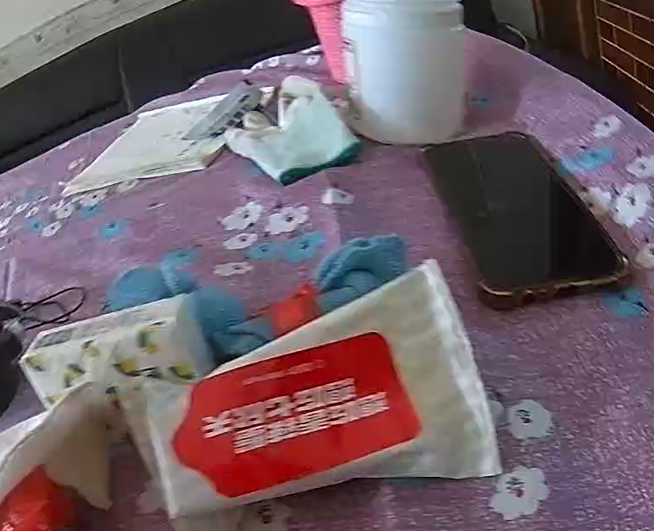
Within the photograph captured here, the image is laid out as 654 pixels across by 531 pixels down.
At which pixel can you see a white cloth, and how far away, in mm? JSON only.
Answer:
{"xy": [3, 483], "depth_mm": 150}

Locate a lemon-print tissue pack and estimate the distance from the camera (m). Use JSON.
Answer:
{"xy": [114, 354], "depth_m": 0.182}

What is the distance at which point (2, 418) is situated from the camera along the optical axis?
0.24 m

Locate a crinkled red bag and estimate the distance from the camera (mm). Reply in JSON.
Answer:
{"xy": [24, 521], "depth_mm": 143}

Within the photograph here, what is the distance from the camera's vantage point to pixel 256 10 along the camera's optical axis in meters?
1.40

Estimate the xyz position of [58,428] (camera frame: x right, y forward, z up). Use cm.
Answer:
(-9.8, 17.0, -5.7)

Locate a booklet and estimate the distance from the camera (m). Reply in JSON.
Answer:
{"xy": [157, 143], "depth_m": 0.534}

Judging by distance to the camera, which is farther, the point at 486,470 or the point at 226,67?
the point at 226,67

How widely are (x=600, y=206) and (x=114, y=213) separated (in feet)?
1.18

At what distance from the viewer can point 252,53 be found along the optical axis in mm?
1425

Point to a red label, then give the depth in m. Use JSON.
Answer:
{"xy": [312, 405], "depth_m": 0.165}

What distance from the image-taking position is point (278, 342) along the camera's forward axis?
0.17 m

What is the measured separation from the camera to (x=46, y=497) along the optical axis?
0.500 ft

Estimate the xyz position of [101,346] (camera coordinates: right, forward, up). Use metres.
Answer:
(-0.083, 0.182, -0.028)

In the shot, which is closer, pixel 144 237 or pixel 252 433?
pixel 252 433

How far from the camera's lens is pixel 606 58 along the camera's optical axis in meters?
1.11

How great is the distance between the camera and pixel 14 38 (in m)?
1.50

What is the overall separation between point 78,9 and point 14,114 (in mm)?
422

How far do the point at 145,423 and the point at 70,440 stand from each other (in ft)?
0.11

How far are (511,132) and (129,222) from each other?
288 mm

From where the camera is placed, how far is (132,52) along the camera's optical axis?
1.42m

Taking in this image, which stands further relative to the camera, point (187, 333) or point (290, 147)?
point (290, 147)

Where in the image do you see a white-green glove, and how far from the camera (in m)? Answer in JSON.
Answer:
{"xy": [295, 134], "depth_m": 0.374}
